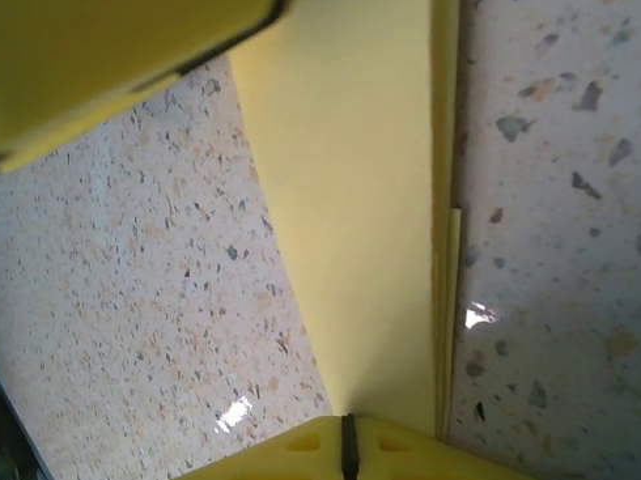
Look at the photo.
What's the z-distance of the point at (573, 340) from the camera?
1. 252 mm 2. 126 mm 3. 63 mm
3. 63 mm
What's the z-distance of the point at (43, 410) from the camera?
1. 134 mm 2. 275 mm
2. 275 mm
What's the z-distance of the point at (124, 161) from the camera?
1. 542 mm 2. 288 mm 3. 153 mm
3. 153 mm
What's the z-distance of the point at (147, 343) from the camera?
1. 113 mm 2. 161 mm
2. 161 mm
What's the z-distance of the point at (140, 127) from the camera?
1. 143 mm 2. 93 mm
1. 143 mm
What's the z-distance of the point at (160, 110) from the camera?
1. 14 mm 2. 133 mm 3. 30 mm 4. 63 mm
2. 133 mm
